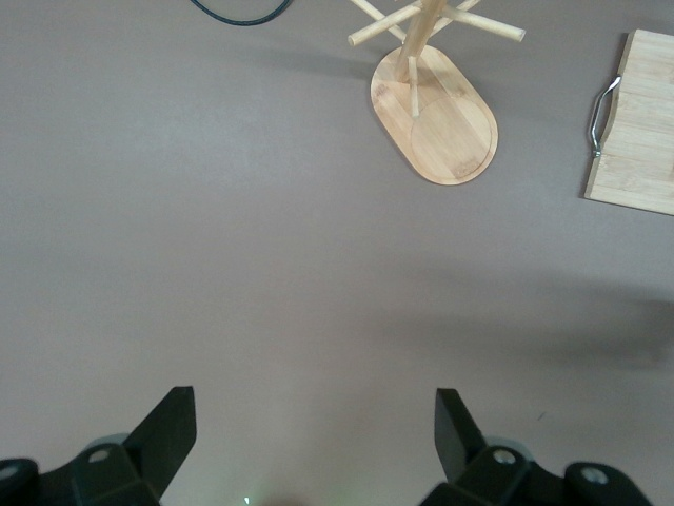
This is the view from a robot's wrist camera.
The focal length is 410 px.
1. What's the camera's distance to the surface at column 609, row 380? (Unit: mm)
660mm
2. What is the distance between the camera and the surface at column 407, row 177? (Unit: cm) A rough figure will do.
62cm
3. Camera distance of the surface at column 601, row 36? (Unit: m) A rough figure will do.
0.59m
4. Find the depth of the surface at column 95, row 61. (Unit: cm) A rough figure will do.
60cm
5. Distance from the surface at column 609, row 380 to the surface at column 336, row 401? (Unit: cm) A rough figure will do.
45cm
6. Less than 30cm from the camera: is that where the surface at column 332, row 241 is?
no
